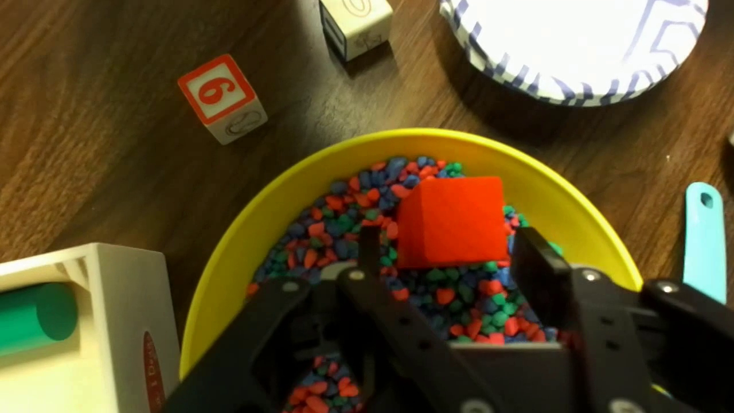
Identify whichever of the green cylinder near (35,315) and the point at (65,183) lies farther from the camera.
The point at (65,183) is further away.
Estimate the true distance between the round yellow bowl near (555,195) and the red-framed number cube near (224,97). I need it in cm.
My estimate is 16.3 centimetres.
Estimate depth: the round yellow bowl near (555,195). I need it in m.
0.173 metres.
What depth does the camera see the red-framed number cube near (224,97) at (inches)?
The camera is 8.4 inches from the red-framed number cube near (224,97).
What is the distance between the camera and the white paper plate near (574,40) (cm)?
Somewhere near 25.2 centimetres.
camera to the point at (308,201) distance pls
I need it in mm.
That's 179 millimetres.
